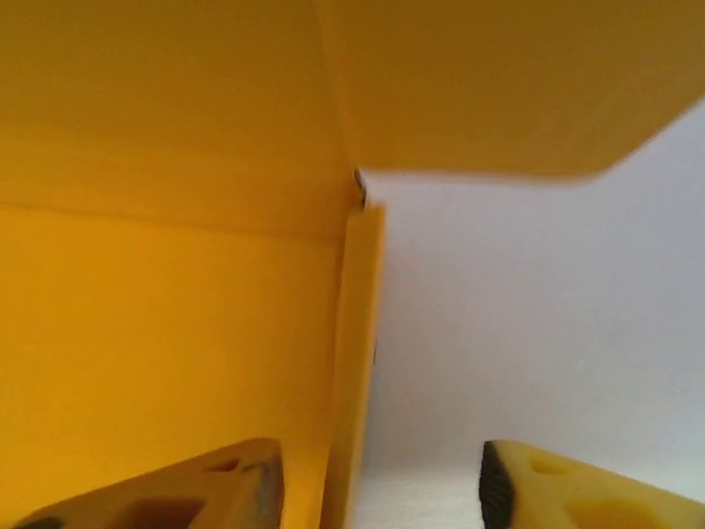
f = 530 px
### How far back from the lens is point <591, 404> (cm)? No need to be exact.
13 centimetres, roughly.

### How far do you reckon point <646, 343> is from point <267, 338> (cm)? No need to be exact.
~10 centimetres

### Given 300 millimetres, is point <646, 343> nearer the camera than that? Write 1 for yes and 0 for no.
1

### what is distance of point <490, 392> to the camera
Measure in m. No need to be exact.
Maybe 0.13 metres.

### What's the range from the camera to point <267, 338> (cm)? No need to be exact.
It's about 13 centimetres away.

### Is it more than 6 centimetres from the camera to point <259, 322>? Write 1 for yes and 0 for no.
1

